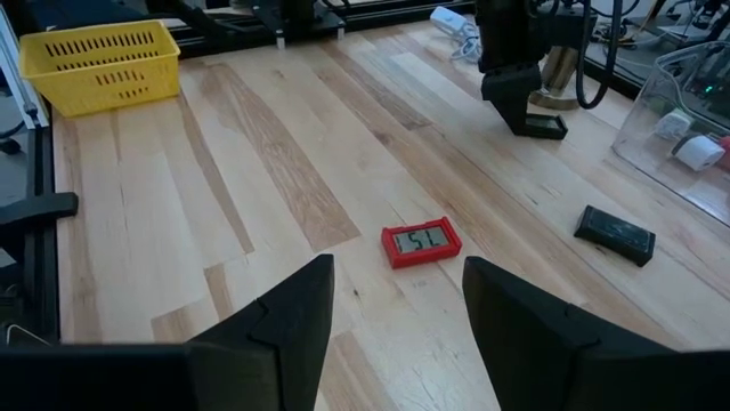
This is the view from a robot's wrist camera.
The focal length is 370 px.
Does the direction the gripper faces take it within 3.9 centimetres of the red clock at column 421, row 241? no
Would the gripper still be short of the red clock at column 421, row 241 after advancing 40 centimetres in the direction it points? no
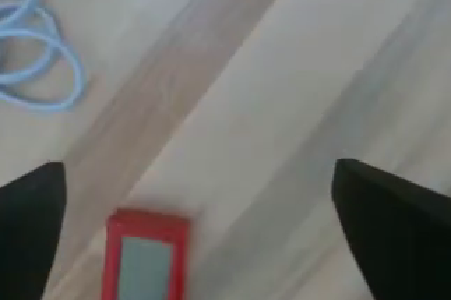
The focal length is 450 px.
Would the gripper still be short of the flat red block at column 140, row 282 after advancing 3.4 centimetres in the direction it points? yes
